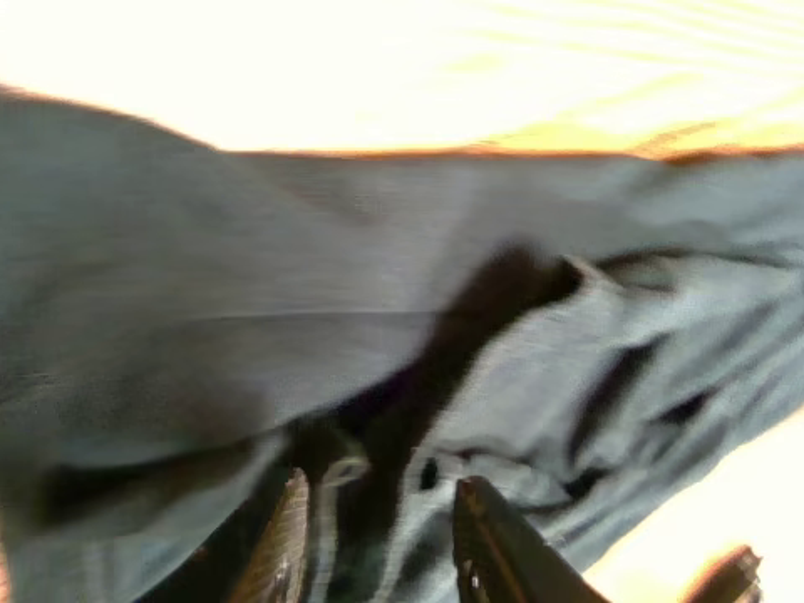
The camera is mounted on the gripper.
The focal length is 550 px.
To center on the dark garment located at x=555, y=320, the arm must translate right.
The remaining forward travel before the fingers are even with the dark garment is 80 mm.
